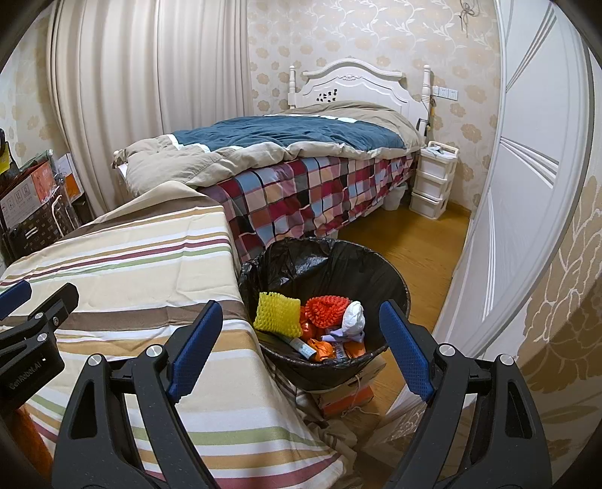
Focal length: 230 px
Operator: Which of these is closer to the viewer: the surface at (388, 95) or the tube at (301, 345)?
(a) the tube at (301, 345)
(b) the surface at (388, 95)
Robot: a
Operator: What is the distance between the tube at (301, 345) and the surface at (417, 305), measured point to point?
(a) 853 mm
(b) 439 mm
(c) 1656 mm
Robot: a
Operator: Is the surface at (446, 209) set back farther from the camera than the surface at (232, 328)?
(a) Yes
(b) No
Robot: a
